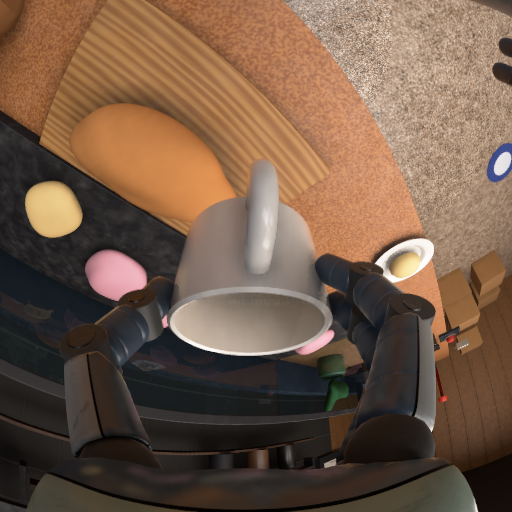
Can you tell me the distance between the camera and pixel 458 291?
242.3cm

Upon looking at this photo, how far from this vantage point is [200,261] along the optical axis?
111mm

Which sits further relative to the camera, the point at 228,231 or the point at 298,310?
the point at 298,310

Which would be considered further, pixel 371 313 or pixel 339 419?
pixel 339 419

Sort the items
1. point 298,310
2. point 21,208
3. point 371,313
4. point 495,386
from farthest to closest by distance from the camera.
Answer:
point 495,386 → point 21,208 → point 298,310 → point 371,313

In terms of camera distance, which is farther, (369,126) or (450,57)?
(450,57)

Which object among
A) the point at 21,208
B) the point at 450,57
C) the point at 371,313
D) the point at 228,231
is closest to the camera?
the point at 371,313

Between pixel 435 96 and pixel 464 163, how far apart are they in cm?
70.0

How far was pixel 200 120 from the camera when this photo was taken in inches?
13.84

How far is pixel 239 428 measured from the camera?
190.2 centimetres

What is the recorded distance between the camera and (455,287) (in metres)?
2.48

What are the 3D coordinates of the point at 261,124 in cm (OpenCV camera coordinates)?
(0.9, -21.6, 36.3)

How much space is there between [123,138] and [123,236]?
0.33 m

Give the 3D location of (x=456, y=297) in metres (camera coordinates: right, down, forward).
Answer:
(2.610, 0.540, 2.415)

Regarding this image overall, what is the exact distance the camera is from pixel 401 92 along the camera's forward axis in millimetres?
1045

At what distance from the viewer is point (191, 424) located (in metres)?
1.61

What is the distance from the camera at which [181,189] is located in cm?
33.0

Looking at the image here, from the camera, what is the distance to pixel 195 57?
0.879 feet

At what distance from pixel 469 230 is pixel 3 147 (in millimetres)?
3362

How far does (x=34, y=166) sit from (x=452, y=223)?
9.524 feet

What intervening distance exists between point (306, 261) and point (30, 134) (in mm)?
584

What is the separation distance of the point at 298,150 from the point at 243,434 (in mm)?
2401

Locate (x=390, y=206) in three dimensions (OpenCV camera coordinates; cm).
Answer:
(33.1, -12.2, 53.3)
